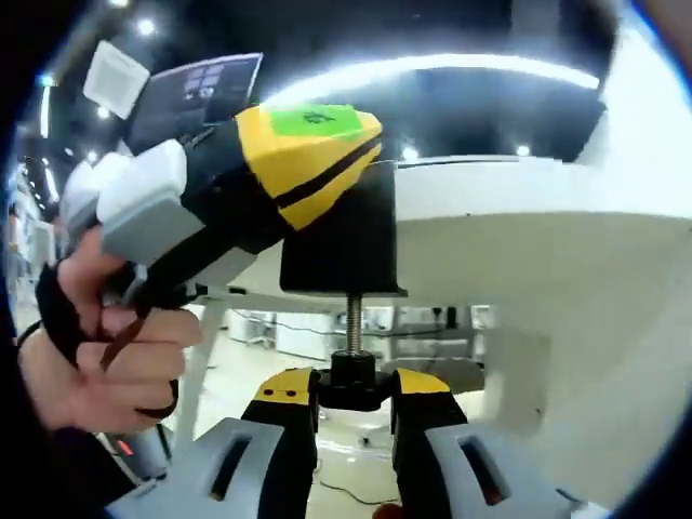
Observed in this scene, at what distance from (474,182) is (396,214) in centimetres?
3.4

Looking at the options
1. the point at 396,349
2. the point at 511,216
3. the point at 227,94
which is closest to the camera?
the point at 511,216

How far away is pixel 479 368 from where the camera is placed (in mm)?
829

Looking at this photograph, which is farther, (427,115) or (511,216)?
(427,115)

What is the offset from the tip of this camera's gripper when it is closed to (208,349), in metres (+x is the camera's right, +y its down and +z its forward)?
(-0.379, 0.167, 0.317)

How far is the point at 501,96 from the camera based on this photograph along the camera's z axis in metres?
1.738

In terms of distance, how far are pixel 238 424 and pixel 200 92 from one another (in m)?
1.032

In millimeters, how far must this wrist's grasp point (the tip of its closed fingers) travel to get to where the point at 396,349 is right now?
1266

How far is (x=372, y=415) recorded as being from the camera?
1250 mm

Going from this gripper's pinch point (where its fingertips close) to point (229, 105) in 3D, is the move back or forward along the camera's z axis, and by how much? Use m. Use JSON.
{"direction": "forward", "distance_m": 0.465}

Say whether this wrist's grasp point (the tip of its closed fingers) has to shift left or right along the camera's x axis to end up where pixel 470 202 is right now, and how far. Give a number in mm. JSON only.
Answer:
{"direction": "right", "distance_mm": 31}

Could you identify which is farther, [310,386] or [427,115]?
[427,115]

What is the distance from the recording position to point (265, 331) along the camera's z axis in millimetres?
3353

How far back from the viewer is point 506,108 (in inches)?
73.92

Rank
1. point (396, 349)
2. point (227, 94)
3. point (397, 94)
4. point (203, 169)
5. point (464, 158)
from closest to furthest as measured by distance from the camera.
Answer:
point (203, 169) < point (227, 94) < point (396, 349) < point (397, 94) < point (464, 158)

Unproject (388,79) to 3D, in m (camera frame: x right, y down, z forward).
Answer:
(0.338, -1.947, 1.890)

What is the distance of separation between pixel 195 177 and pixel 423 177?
80mm

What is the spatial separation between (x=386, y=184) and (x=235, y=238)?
2.39 inches

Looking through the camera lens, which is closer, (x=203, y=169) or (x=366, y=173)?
(x=203, y=169)

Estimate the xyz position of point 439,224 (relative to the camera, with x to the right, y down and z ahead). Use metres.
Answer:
(0.032, -0.014, 0.084)

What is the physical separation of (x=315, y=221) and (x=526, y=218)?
86 mm

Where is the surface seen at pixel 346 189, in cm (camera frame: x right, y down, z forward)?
(-0.4, -2.8, 8.9)

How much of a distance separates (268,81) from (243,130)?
2.853 m

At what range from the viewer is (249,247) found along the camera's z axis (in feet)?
0.277

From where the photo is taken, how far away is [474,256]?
4.70 inches

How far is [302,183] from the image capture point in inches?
2.67

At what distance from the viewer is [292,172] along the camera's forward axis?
0.201 feet
